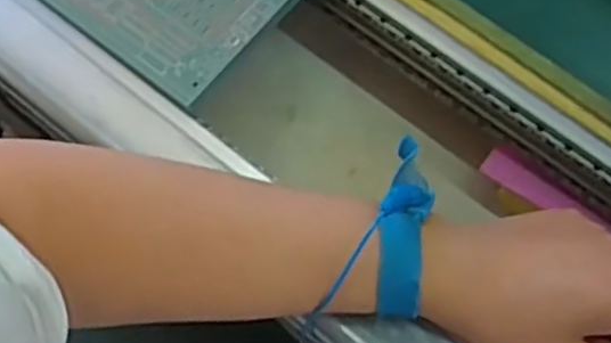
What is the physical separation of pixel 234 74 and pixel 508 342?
0.292 metres

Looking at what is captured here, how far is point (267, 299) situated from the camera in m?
0.373

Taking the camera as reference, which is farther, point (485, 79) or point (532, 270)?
point (485, 79)

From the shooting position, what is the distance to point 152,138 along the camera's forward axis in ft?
1.458

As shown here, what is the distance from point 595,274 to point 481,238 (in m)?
0.055

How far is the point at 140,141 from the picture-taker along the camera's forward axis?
445mm

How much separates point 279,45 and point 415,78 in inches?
4.58

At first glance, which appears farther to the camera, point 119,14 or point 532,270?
point 119,14

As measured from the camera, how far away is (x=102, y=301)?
371 mm

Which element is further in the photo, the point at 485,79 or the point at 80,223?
the point at 485,79

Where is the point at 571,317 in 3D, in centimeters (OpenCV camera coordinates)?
(12.1, 6.6, 36.4)

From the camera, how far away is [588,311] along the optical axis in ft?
1.186

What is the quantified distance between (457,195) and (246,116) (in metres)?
0.162

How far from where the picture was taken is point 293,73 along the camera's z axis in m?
0.577

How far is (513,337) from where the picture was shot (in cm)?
37.9

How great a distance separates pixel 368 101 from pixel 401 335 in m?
0.209

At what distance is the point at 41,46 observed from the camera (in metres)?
0.460

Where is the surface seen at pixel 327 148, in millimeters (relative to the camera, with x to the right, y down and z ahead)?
(16, -17, 570)

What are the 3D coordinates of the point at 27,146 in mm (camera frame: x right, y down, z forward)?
(-127, -12, 373)

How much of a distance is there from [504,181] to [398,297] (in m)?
0.171

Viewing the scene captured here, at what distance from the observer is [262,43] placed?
1.894 ft
